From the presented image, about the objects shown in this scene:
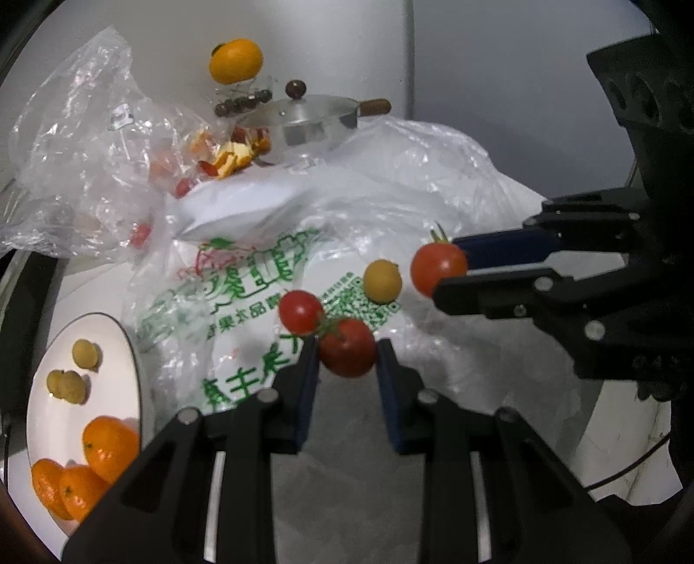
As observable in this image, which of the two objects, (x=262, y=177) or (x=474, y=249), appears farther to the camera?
(x=262, y=177)

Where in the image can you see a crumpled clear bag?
(73,152)

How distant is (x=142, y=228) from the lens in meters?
0.21

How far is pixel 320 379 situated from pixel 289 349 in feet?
0.09

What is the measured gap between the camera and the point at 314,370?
10.2cm

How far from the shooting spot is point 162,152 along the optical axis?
8.47 inches

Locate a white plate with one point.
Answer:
(129,360)

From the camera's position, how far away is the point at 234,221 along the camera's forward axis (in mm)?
160

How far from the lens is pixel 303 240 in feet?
0.68

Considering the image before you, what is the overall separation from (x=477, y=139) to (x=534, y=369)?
456 millimetres

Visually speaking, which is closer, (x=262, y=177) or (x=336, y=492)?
(x=336, y=492)

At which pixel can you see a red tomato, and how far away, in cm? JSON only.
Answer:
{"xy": [347, 352], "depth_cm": 10.7}

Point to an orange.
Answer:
(236, 60)

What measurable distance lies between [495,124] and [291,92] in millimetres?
356

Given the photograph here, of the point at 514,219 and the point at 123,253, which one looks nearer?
the point at 514,219

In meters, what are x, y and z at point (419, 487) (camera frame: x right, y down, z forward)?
(0.036, 0.100, 0.095)

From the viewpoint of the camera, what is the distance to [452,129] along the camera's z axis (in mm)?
162

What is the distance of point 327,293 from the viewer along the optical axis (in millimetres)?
178

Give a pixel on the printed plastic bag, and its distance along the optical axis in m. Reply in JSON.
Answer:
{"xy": [243, 303], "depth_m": 0.176}

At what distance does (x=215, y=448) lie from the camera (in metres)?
0.06

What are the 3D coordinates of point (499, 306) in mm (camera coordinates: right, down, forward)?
(58, 10, 87)

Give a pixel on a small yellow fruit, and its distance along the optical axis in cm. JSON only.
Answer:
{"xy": [382, 281], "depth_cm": 15.5}

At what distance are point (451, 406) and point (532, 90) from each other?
1.583 ft
